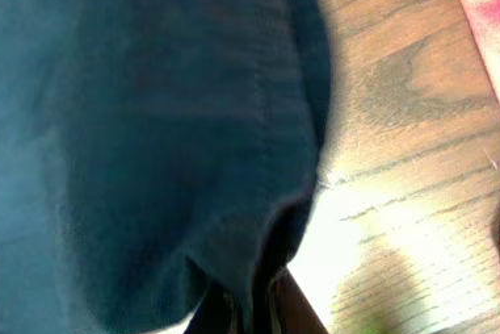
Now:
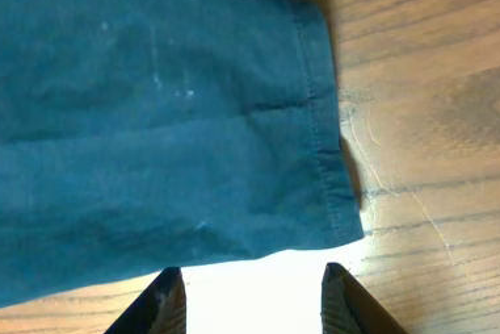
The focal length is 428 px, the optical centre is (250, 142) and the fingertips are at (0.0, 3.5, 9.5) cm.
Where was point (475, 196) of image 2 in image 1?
[410, 174]
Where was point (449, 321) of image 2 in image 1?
[415, 299]
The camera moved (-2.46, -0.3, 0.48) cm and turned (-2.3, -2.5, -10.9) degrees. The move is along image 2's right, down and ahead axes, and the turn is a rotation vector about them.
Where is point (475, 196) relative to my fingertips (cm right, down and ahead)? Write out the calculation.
In image 1: (410, 174)
Lens distortion: small
With the camera's turn undone = (410, 174) rotated by (2.3, 2.5, 10.9) degrees = (423, 189)
Disparity in x = 423 - 475 = -52 px
Pixels from centre = 423 - 250 = 173 px
Depth = (focal length * move right - pixels from centre * move ahead) / disparity = (428 * (-2.46) - 173 * 0.48) / (-52) = (-1052.88 - 83.04) / (-52) = -1135.92 / (-52) = 21.8 cm
Right of the camera = (x - centre x) * depth / focal length = (475 - 250) * 21.8 / 428 = 11.5 cm
Down from the camera = (y - centre y) * depth / focal length = (196 - 142) * 21.8 / 428 = 2.8 cm
Offset = (right, down, depth) - fingertips = (11.5, 2.8, 21.8) - (0.0, 3.5, 9.5) = (11.5, -0.7, 12.3) cm
Is that point where the fingertips would close? no
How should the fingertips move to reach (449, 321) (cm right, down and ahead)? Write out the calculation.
In image 1: (415, 299)
Lens distortion: small
With the camera's turn undone = (415, 299) rotated by (2.3, 2.5, 10.9) degrees = (403, 312)
Disparity in x = 403 - 449 = -46 px
Pixels from centre = 403 - 250 = 153 px
Depth = (focal length * move right - pixels from centre * move ahead) / disparity = (428 * (-2.46) - 153 * 0.48) / (-46) = (-1052.88 - 73.44) / (-46) = -1126.32 / (-46) = 24.5 cm
Right of the camera ~ 11.5 cm
Down from the camera ~ 10.4 cm
Offset = (right, down, depth) - fingertips = (11.5, 10.4, 24.5) - (0.0, 3.5, 9.5) = (11.5, 6.9, 15.0) cm
Is that point where the fingertips would close? no
